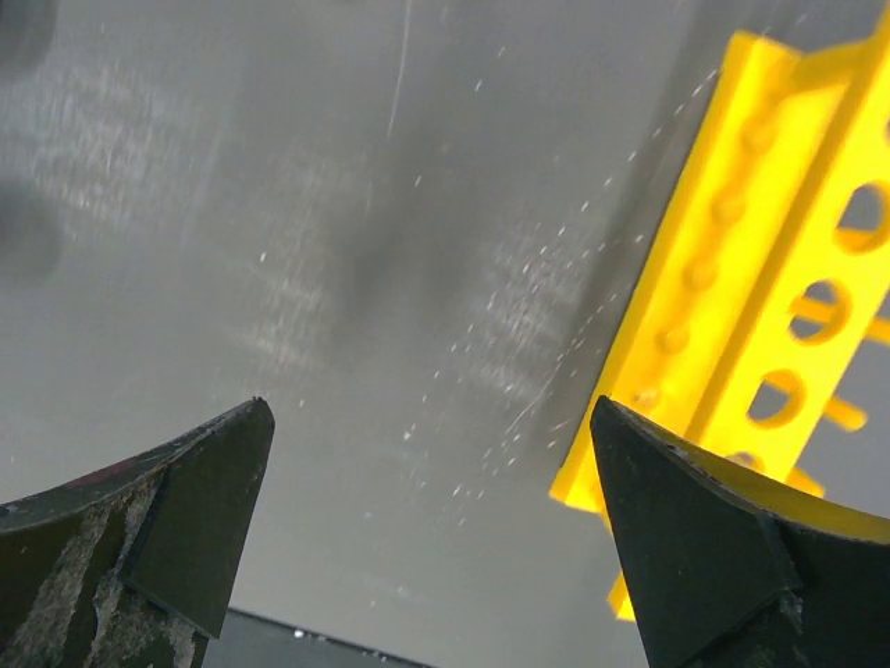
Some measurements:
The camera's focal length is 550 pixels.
Does the yellow holed tube rack at column 796, row 135 lie on the left-hand or right-hand side of the gripper?
Options: right | left
right
Given the gripper's current pointing direction, how far ahead of the fingertips is the yellow holed tube rack at column 796, row 135?
Options: 13.3 cm | 2.9 cm | 6.2 cm | 1.4 cm
13.3 cm
